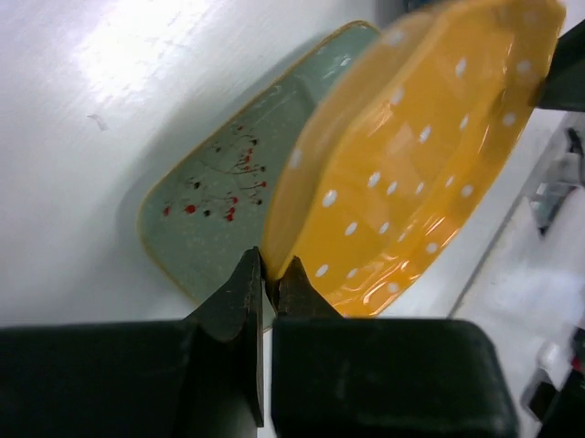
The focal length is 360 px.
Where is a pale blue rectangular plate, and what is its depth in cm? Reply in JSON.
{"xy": [220, 202], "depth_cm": 22.5}
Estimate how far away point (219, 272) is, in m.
0.236
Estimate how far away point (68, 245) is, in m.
0.190
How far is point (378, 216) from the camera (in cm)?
18.6
